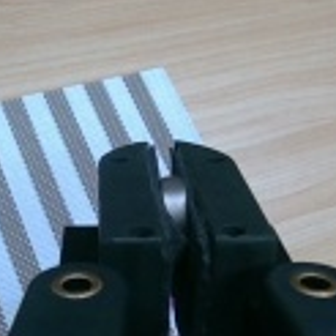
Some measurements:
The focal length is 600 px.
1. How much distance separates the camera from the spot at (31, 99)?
30.7 cm
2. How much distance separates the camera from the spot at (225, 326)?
8.7 cm
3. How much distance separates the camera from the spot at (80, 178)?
29.0 cm
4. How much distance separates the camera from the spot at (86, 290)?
7.7 cm
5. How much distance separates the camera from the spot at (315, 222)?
31.3 cm
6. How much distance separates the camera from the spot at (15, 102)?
30.3 cm
